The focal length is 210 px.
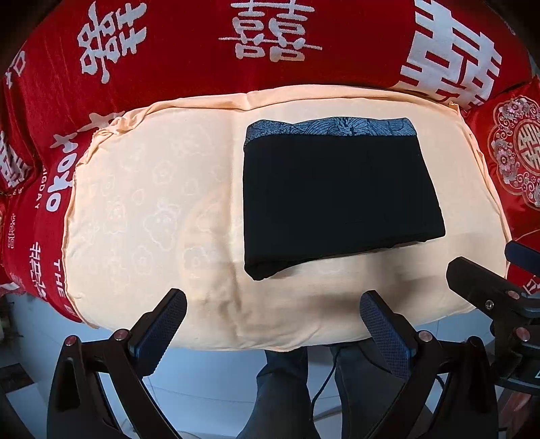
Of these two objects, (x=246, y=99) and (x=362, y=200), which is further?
(x=246, y=99)

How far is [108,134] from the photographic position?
363 millimetres

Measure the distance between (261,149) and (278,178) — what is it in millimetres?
47

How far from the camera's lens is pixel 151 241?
0.314 meters

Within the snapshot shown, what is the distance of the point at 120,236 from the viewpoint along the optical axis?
0.316 m

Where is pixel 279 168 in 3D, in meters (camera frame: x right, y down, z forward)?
(0.010, -0.072, 0.248)

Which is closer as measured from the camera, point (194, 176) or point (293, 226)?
point (293, 226)

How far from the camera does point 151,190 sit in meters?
0.333

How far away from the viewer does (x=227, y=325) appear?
305 millimetres

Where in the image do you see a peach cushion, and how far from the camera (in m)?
[152,188], 0.334 m

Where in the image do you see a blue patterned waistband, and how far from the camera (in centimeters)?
[331, 126], 26.0 centimeters

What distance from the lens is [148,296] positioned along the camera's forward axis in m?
0.302

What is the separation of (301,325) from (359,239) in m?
0.166

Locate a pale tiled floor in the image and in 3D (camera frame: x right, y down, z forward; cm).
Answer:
(209,378), at (-27.7, 67.7, 74.2)

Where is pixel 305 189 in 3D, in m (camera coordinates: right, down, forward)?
(0.040, -0.046, 0.243)

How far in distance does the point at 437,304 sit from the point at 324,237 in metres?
0.279

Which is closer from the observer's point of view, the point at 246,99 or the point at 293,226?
the point at 293,226

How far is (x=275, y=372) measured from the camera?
40.7cm

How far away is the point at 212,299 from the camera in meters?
0.305

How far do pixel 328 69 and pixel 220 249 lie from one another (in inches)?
15.56
